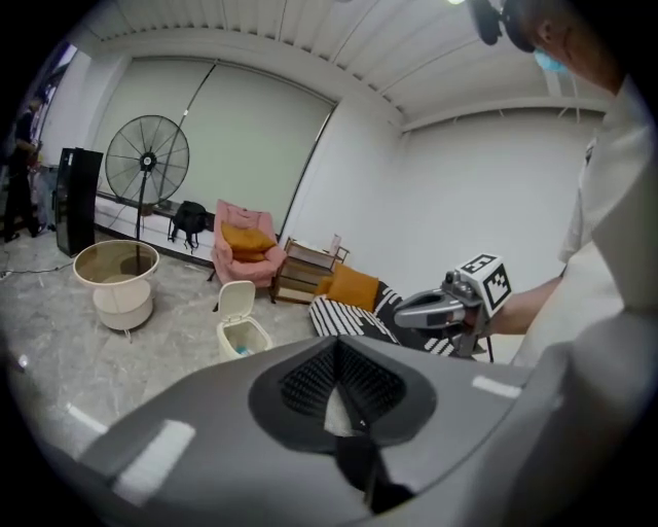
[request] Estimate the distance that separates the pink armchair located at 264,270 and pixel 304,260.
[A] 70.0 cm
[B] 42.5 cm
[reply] A
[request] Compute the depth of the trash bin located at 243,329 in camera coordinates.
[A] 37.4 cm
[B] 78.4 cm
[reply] B
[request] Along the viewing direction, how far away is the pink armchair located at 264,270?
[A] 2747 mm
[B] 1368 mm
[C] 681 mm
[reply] B
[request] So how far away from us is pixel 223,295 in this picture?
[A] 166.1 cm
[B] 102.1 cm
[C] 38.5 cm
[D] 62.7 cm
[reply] D
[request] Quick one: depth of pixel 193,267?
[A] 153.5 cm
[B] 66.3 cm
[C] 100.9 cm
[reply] A
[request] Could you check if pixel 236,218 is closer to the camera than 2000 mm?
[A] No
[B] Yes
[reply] B
